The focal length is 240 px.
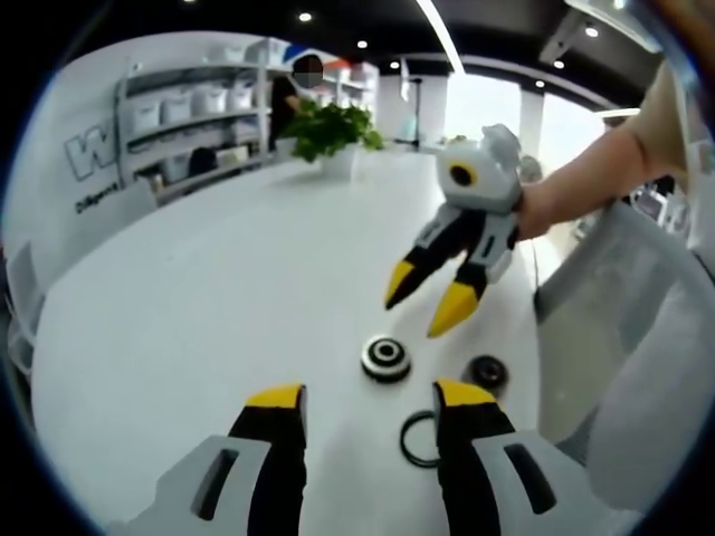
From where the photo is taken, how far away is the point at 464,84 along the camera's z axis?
334.5cm

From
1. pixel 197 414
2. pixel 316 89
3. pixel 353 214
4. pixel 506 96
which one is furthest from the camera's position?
pixel 506 96

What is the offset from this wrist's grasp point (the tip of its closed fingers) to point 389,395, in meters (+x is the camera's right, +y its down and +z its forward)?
(0.016, 0.038, 0.057)

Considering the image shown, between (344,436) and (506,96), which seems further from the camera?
(506,96)

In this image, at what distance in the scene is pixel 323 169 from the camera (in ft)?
2.67

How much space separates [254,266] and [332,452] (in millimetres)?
277

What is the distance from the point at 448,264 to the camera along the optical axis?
33.6cm

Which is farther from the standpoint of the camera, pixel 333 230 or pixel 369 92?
pixel 369 92

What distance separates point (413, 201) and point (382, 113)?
4.73 m

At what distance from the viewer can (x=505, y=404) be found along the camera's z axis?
155mm

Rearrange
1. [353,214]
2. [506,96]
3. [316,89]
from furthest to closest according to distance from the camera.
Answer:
[506,96] → [316,89] → [353,214]

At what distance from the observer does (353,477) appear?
116 millimetres

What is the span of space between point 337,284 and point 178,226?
53.6 cm

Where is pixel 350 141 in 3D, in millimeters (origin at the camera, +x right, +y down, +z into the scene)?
(-51, -452, 713)

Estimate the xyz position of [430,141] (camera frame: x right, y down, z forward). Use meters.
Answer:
(1.364, -2.798, 4.282)

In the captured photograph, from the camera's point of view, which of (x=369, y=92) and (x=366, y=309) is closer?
(x=366, y=309)

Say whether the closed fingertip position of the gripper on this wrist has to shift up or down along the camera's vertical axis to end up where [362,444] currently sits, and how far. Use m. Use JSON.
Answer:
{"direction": "down", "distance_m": 0.062}

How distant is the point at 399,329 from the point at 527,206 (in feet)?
0.64

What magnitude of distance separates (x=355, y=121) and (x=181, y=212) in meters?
0.66

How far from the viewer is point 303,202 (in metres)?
0.57

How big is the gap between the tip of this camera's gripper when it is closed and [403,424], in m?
0.07

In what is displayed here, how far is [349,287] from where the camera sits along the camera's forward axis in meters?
0.29

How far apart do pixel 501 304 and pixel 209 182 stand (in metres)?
2.61

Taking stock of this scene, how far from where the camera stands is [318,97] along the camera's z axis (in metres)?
2.60

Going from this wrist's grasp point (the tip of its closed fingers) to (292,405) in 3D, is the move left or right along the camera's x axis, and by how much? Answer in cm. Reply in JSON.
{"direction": "left", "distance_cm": 3.4}

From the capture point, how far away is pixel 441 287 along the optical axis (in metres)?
0.29

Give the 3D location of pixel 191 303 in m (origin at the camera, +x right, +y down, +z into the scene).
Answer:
(-0.231, 0.037, 0.253)
